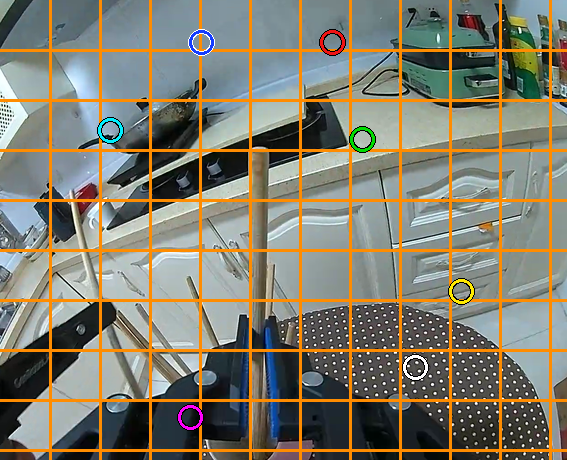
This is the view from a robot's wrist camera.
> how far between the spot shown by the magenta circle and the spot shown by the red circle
106.8 cm.
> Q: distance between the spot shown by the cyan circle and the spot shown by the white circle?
137.9 cm.
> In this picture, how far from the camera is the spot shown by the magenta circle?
5.7 cm.
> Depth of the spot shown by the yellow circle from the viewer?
77.3 cm.
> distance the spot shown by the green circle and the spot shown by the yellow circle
59.7 cm.
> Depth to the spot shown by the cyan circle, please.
106.3 cm.
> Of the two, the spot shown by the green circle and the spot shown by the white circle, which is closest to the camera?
The spot shown by the white circle.
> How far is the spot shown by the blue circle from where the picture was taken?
83.5 cm.
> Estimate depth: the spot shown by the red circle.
82.6 cm.
